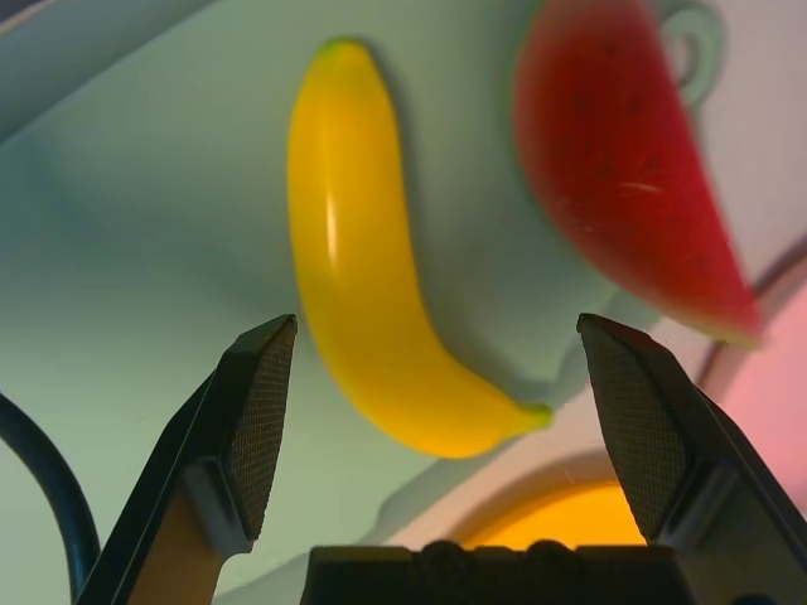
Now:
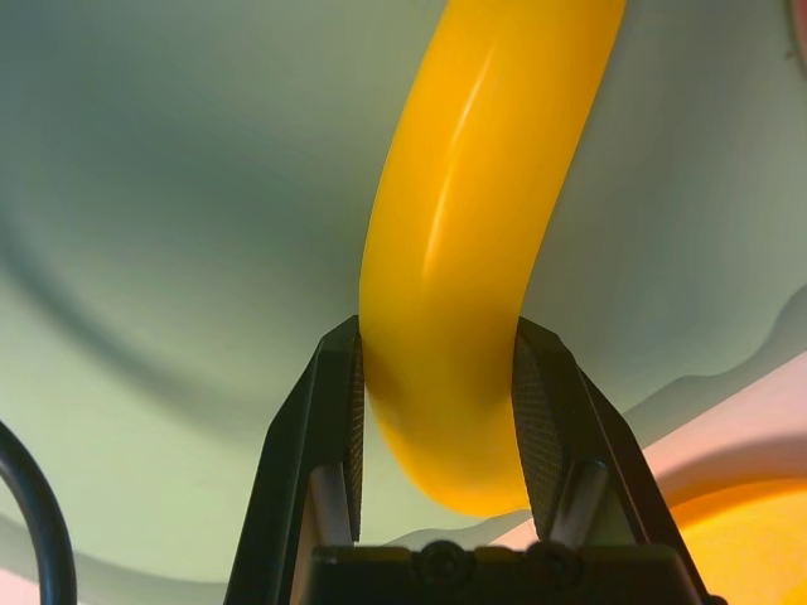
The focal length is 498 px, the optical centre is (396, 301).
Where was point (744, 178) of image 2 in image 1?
[519, 273]
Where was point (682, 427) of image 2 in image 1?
[505, 452]
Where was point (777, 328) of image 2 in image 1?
[560, 373]
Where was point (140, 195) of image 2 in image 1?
[56, 305]
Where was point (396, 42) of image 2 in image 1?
[258, 193]
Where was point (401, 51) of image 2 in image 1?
[262, 198]
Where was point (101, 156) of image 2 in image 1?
[22, 278]
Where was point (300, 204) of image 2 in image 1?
[190, 307]
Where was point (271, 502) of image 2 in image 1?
on the gripper
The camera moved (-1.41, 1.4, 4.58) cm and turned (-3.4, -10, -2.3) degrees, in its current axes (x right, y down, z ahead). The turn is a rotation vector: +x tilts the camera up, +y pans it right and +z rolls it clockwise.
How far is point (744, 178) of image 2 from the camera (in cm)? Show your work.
Same point in image 1: (519, 273)
Lens distortion: small
Without the rotation = (519, 273) rotated by (3.4, 10, 2.3) degrees = (619, 248)
Parallax in x = 619 − 744 = -125 px
Pixels from centre = 619 − 396 = 223 px
Depth = (focal length × move right − pixels from centre × move ahead) ÷ parallax = (498 × (-1.41) − 223 × 4.58) ÷ (-125) = (-702.18 − 1021.34) ÷ (-125) = -1723.52 ÷ (-125) = 13.8 cm
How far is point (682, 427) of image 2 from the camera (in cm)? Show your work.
Same point in image 1: (505, 452)
Lens distortion: small
Without the rotation = (505, 452) rotated by (3.4, 10, 2.3) degrees = (592, 434)
Parallax in x = 592 − 682 = -90 px
Pixels from centre = 592 − 396 = 196 px
Depth = (focal length × move right − pixels from centre × move ahead) ÷ parallax = (498 × (-1.41) − 196 × 4.58) ÷ (-90) = (-702.18 − 897.68) ÷ (-90) = -1599.86 ÷ (-90) = 17.8 cm
